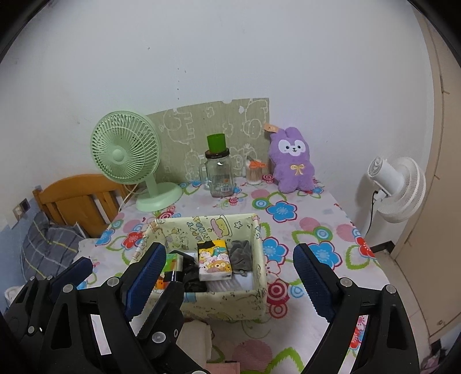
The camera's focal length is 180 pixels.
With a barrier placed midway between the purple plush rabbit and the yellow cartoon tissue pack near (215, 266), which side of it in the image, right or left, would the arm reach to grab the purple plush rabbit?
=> Right
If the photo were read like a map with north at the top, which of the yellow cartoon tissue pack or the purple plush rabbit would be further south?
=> The yellow cartoon tissue pack
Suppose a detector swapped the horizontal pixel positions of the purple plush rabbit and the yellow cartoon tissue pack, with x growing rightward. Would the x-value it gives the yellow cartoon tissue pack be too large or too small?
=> Too large
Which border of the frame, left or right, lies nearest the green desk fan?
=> Left
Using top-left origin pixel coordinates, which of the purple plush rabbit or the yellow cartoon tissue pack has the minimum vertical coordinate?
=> The purple plush rabbit
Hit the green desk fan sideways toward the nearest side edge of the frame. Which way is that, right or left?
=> Left
